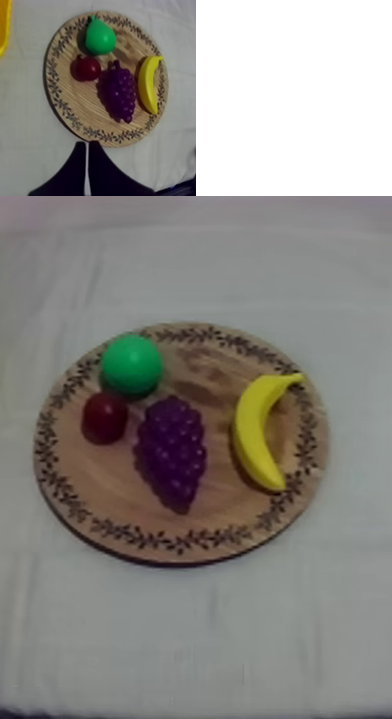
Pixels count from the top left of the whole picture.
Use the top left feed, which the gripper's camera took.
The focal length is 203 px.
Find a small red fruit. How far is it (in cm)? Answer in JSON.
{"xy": [86, 68], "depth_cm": 39.1}
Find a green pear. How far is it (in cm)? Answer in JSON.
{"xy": [99, 37], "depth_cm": 39.4}
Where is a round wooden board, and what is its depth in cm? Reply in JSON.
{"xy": [74, 107], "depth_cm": 41.2}
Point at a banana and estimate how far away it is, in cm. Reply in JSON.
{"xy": [147, 83], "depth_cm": 45.4}
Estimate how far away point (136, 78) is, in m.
0.49
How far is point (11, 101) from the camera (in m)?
0.37
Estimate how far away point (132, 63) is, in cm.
48.8
